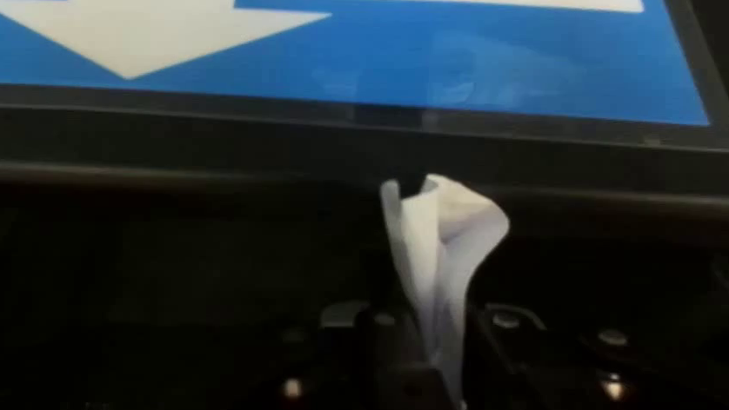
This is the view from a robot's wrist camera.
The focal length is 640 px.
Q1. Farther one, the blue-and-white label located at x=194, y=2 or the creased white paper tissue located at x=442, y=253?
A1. the blue-and-white label

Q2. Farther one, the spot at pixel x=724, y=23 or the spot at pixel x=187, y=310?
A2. the spot at pixel x=187, y=310

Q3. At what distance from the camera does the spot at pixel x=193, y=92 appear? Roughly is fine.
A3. 15 cm

